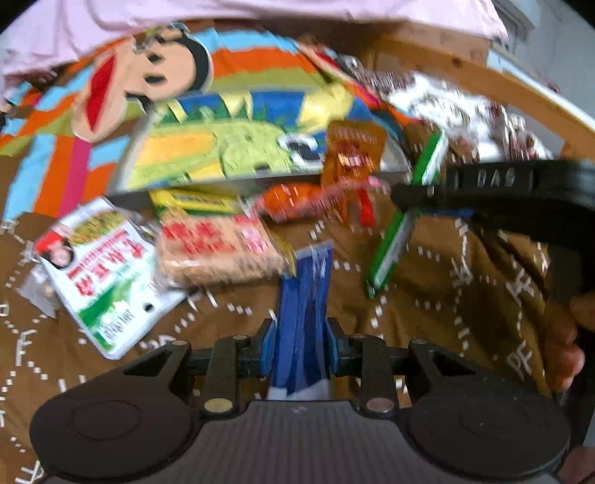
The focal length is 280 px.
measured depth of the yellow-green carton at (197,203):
0.236 m
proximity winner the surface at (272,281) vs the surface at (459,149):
The surface at (272,281)
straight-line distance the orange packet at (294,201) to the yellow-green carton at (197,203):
0.088 m
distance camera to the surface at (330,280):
0.208 m
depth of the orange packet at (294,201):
0.239 m
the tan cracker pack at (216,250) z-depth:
0.194 m
